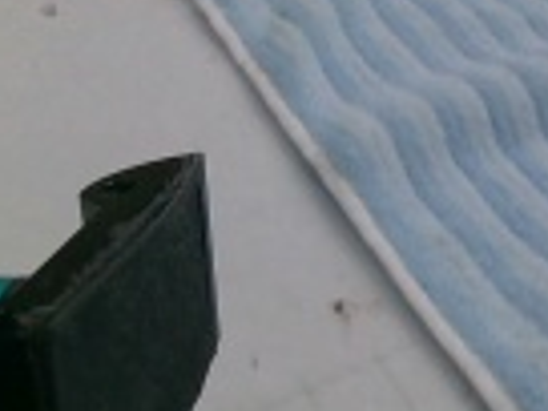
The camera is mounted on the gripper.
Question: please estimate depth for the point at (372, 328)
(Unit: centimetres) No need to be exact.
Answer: 22 centimetres

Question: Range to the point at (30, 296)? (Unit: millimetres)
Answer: 71 millimetres

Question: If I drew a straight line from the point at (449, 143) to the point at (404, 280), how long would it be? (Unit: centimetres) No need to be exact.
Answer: 6 centimetres

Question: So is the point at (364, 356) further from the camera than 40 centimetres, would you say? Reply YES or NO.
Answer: NO

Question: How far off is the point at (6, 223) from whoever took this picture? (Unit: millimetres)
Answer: 243 millimetres

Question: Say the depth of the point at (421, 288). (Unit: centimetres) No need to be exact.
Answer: 23 centimetres

